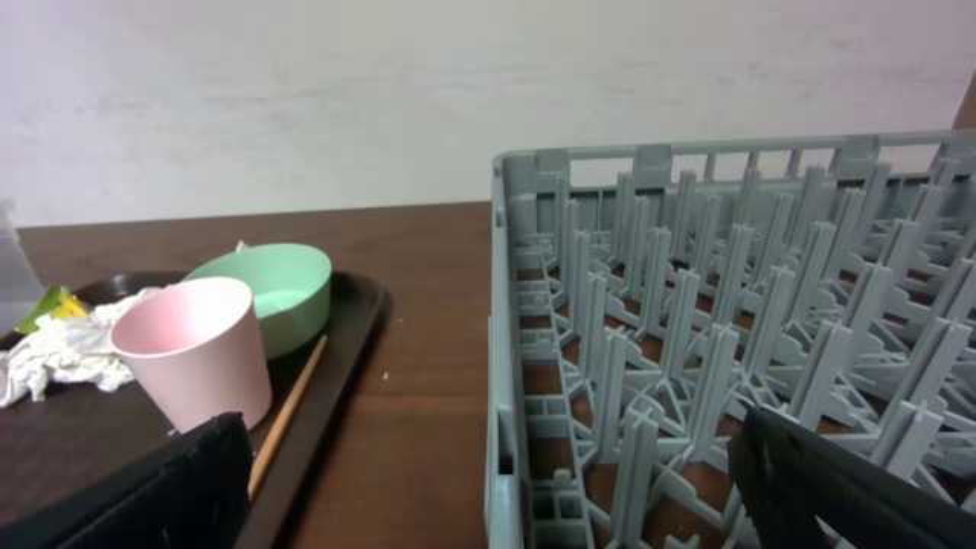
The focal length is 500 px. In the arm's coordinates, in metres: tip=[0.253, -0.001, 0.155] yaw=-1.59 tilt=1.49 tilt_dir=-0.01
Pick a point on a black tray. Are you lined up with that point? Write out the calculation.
Black tray: at (72, 435)
Going straight down, the gripper lands: below the image
Gap right in the image ~ -0.280 m
Gap up in the image ~ 0.158 m
Image right, in the arm's axes = (cos(yaw), sin(yaw)) = (cos(-1.59), sin(-1.59)) = (-0.019, -1.000)
Image up, in the arm's axes = (-sin(yaw), cos(yaw)) = (1.000, -0.019)
Move = gap right * image right + gap up * image up = -0.280 * (-0.019, -1.000) + 0.158 * (1.000, -0.019) = (0.163, 0.277) m
Target = tip + move = (0.253, -0.001) + (0.163, 0.277) = (0.416, 0.276) m
Distance to move = sqrt(0.163**2 + 0.277**2) = 0.321 m
Lined up (within 0.02 m)? 0.321 >= 0.02, so no
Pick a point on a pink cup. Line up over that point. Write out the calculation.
Pink cup: at (215, 368)
Going straight down, the gripper lands: below the image
Gap right in the image ~ -0.154 m
Gap up in the image ~ 0.141 m
Image right, in the arm's axes = (cos(yaw), sin(yaw)) = (cos(-1.59), sin(-1.59)) = (-0.019, -1.000)
Image up, in the arm's axes = (-sin(yaw), cos(yaw)) = (1.000, -0.019)
Move = gap right * image right + gap up * image up = -0.154 * (-0.019, -1.000) + 0.141 * (1.000, -0.019) = (0.144, 0.151) m
Target = tip + move = (0.253, -0.001) + (0.144, 0.151) = (0.397, 0.150) m
Distance to move = sqrt(0.144**2 + 0.151**2) = 0.209 m
Lined up before the move (within 0.02 m)? 0.209 >= 0.02, so no
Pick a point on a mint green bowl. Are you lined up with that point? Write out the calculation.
Mint green bowl: at (285, 269)
Going straight down, the gripper lands: below the image
Gap right in the image ~ -0.186 m
Gap up in the image ~ 0.313 m
Image right, in the arm's axes = (cos(yaw), sin(yaw)) = (cos(-1.59), sin(-1.59)) = (-0.019, -1.000)
Image up, in the arm's axes = (-sin(yaw), cos(yaw)) = (1.000, -0.019)
Move = gap right * image right + gap up * image up = -0.186 * (-0.019, -1.000) + 0.313 * (1.000, -0.019) = (0.317, 0.180) m
Target = tip + move = (0.253, -0.001) + (0.317, 0.180) = (0.570, 0.179) m
Distance to move = sqrt(0.317**2 + 0.180**2) = 0.365 m
Lined up (within 0.02 m)? 0.365 >= 0.02, so no
